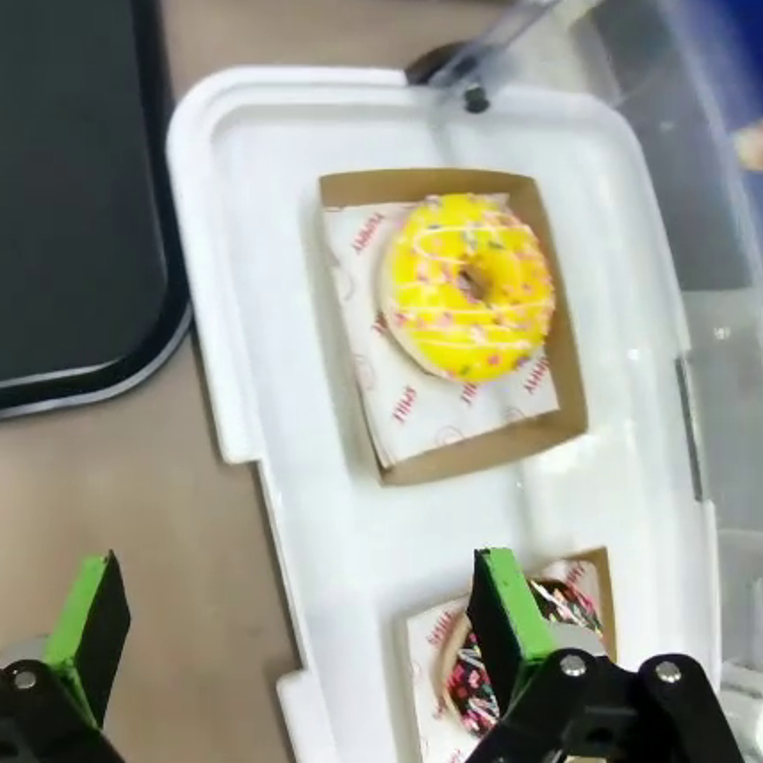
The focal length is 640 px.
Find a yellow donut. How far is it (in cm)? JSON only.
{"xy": [467, 296], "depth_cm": 30.2}
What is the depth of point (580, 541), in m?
0.354
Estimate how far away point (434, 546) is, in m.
0.317
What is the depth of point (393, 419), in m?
0.307
